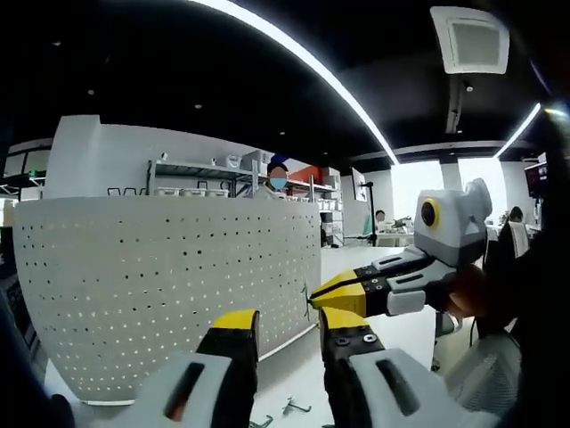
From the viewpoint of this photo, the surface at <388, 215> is 516 cm away.
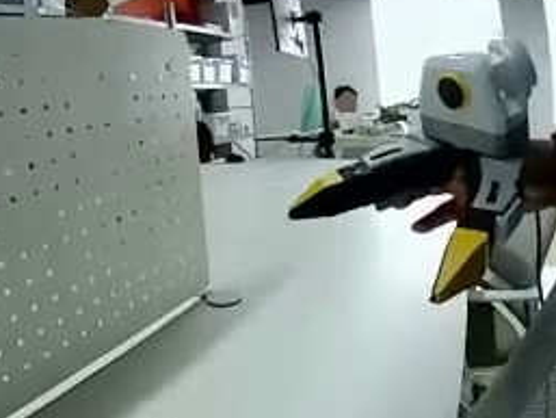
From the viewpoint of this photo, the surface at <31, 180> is 37 cm away.
